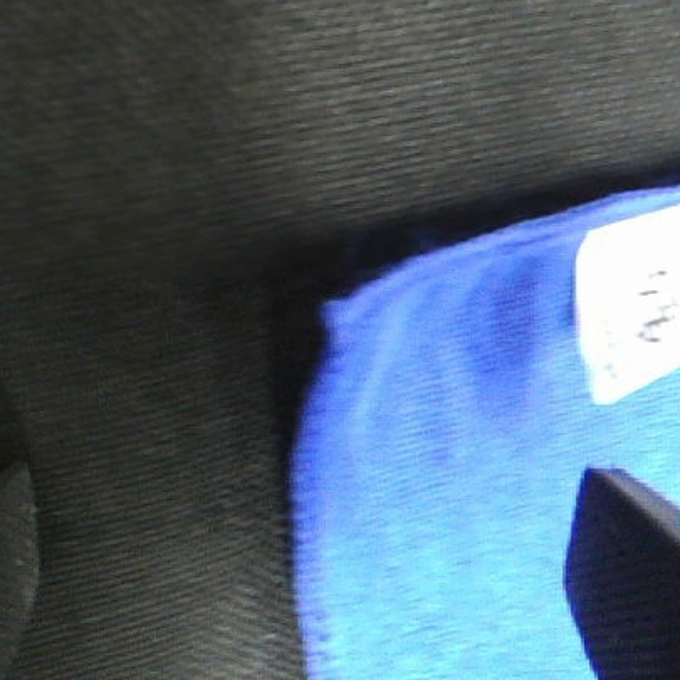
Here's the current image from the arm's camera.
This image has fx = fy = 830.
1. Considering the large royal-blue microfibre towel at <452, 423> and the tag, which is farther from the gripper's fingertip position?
tag
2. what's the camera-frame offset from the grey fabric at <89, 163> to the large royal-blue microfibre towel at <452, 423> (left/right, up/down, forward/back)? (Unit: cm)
right 5.5, then down 4.0, then forward 2.7
